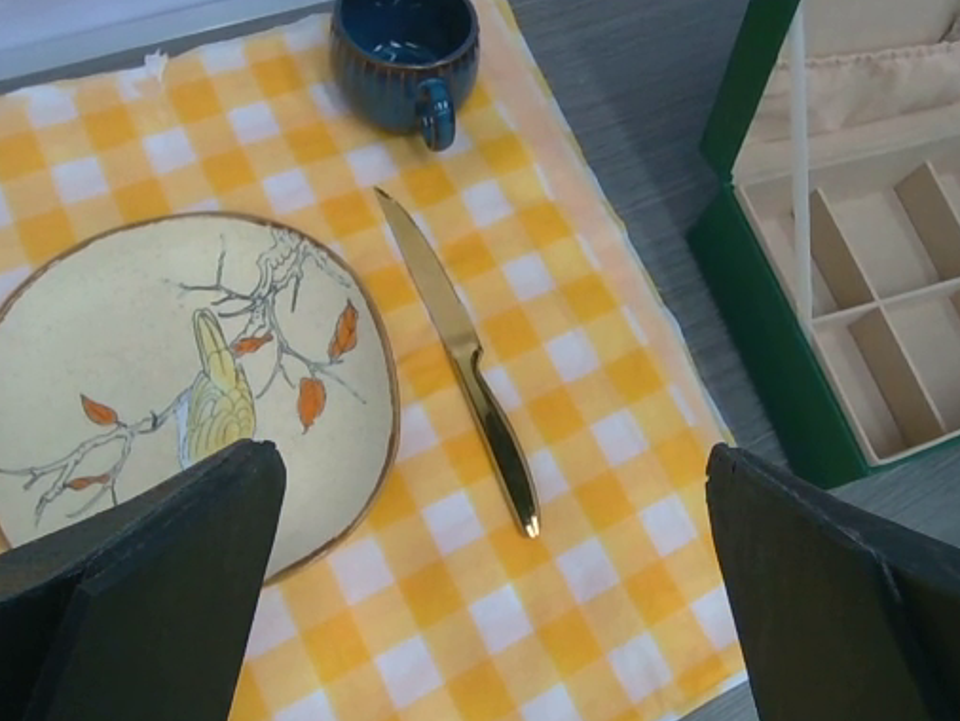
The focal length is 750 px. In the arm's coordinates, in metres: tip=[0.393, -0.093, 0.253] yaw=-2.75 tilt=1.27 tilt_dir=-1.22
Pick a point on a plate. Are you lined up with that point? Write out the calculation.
Plate: at (179, 336)
Spot straight below the gripper: (436, 588)
Offset right in the image ~ -0.134 m
Offset up in the image ~ 0.120 m
Image right, in the arm's axes = (cos(yaw), sin(yaw)) = (cos(-2.75), sin(-2.75)) = (-0.924, -0.382)
Image up, in the arm's axes = (-sin(yaw), cos(yaw)) = (0.382, -0.924)
Move = offset right * image right + offset up * image up = -0.134 * (-0.924, -0.382) + 0.120 * (0.382, -0.924) = (0.170, -0.060) m
Target = tip + move = (0.393, -0.093) + (0.170, -0.060) = (0.563, -0.153) m
Distance to move = sqrt(0.170**2 + (-0.060)**2) = 0.180 m
Lined up (within 0.02 m)? 0.180 >= 0.02, so no
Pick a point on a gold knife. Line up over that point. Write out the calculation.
Gold knife: at (444, 308)
Spot straight below the gripper: (436, 588)
Offset right in the image ~ 0.001 m
Offset up in the image ~ 0.149 m
Image right, in the arm's axes = (cos(yaw), sin(yaw)) = (cos(-2.75), sin(-2.75)) = (-0.924, -0.382)
Image up, in the arm's axes = (-sin(yaw), cos(yaw)) = (0.382, -0.924)
Move = offset right * image right + offset up * image up = 0.001 * (-0.924, -0.382) + 0.149 * (0.382, -0.924) = (0.056, -0.138) m
Target = tip + move = (0.393, -0.093) + (0.056, -0.138) = (0.449, -0.231) m
Distance to move = sqrt(0.056**2 + (-0.138)**2) = 0.149 m
Lined up to begin with (within 0.02 m)? 0.149 >= 0.02, so no
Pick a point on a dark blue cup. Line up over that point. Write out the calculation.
Dark blue cup: at (403, 25)
Spot straight below the gripper: (436, 588)
Offset right in the image ~ -0.030 m
Offset up in the image ~ 0.318 m
Image right, in the arm's axes = (cos(yaw), sin(yaw)) = (cos(-2.75), sin(-2.75)) = (-0.924, -0.382)
Image up, in the arm's axes = (-sin(yaw), cos(yaw)) = (0.382, -0.924)
Move = offset right * image right + offset up * image up = -0.030 * (-0.924, -0.382) + 0.318 * (0.382, -0.924) = (0.149, -0.282) m
Target = tip + move = (0.393, -0.093) + (0.149, -0.282) = (0.542, -0.375) m
Distance to move = sqrt(0.149**2 + (-0.282)**2) = 0.319 m
Lined up to begin with (within 0.02 m)? 0.319 >= 0.02, so no
